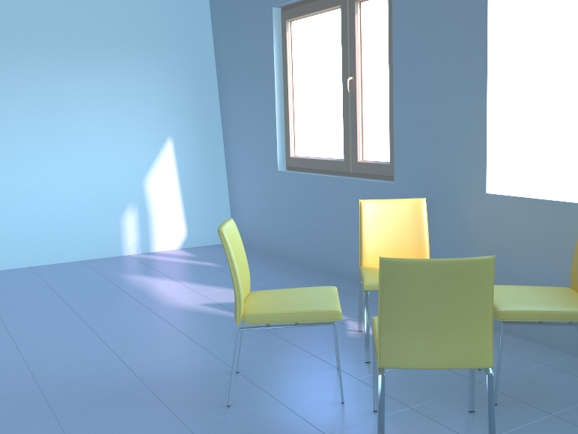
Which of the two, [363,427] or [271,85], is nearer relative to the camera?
[363,427]

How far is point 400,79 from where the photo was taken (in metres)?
3.89

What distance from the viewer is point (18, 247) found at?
17.6 feet

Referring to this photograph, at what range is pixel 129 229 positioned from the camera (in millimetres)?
5753

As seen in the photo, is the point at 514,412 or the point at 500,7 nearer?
the point at 514,412

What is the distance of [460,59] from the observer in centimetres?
345

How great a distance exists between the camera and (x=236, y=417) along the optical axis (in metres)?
2.54

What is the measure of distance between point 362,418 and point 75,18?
4395mm

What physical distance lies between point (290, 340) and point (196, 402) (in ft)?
2.64

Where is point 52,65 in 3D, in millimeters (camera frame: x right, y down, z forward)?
(-1911, -1226, 5461)

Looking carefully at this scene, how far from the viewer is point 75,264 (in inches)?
215

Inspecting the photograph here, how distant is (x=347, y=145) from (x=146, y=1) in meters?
2.53

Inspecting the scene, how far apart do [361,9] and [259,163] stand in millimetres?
1717

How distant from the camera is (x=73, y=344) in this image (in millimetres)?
3475

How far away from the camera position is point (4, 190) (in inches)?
208

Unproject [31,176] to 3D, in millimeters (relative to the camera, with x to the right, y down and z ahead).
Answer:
(-2039, -322, 5367)

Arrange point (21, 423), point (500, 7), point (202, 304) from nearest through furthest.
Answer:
1. point (21, 423)
2. point (500, 7)
3. point (202, 304)

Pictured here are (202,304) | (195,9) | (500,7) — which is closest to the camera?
(500,7)

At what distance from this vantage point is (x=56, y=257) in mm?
5515

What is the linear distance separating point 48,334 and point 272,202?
226 centimetres

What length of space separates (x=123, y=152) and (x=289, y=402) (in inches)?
142

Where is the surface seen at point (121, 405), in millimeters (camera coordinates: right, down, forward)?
(-668, 754, 2697)
